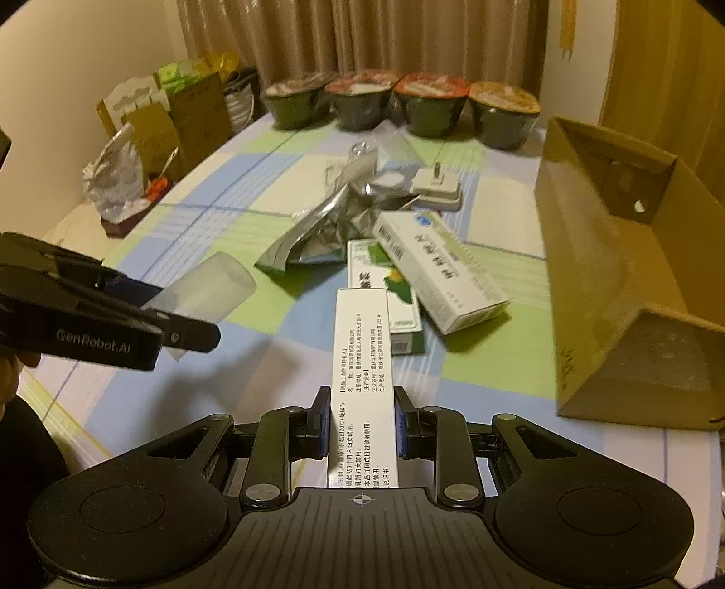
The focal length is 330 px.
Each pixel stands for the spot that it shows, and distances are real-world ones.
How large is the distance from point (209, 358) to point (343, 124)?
1.555 ft

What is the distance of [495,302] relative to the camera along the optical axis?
0.25 metres

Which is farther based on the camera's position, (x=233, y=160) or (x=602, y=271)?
(x=233, y=160)

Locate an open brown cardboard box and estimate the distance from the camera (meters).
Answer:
(635, 295), 0.127 meters

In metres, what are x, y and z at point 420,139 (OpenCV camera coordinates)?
(0.109, -0.279, 0.504)

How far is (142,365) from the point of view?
146mm

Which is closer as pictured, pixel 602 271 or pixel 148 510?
pixel 148 510

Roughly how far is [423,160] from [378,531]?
0.49 m

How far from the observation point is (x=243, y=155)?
1.636 feet

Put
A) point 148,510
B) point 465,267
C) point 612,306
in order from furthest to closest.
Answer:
point 465,267
point 612,306
point 148,510

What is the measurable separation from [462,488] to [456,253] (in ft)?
0.80

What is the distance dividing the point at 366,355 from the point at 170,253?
0.33 meters

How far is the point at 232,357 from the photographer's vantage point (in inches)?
10.54

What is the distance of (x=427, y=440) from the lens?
0.287 feet

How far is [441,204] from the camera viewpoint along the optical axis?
371 millimetres

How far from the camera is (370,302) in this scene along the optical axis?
153 mm

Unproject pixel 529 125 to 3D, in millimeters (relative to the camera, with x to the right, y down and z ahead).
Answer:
(281, -290, 428)

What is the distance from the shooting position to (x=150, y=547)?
3.4cm
